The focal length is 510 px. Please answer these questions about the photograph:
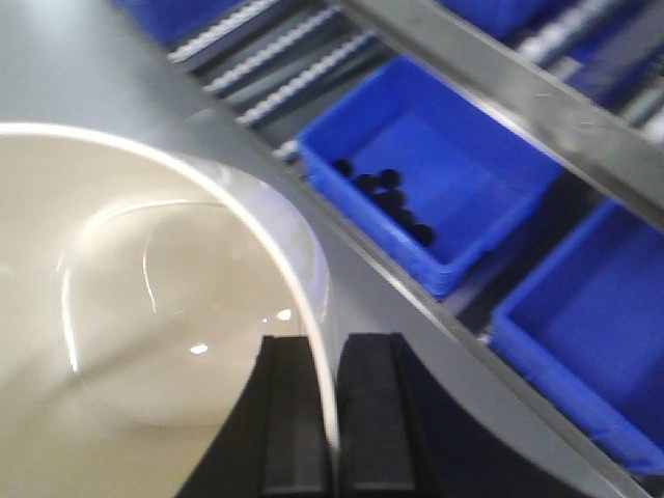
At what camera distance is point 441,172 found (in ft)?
3.410

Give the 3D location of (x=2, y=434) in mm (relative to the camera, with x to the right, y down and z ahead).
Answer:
(-132, 81, 207)

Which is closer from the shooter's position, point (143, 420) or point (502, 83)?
point (143, 420)

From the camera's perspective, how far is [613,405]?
2.702 feet

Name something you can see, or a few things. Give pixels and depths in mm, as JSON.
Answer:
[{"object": "white bin", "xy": [134, 291], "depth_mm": 188}]

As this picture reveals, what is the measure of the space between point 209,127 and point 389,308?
0.847m

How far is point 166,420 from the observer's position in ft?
0.614

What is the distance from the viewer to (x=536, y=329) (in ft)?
2.816

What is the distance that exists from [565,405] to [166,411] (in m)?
0.771

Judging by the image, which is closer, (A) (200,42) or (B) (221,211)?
(B) (221,211)

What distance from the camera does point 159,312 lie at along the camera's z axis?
0.192m

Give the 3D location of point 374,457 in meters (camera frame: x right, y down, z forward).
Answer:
(0.007, 0.035, 0.080)

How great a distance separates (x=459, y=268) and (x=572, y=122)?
15.94 inches

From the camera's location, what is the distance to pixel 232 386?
18.7cm

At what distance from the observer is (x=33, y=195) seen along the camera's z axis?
0.490 ft

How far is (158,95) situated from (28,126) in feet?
5.698

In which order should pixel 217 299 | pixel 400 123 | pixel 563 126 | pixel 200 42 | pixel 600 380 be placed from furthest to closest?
pixel 200 42 → pixel 400 123 → pixel 600 380 → pixel 563 126 → pixel 217 299

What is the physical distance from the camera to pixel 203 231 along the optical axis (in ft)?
0.590
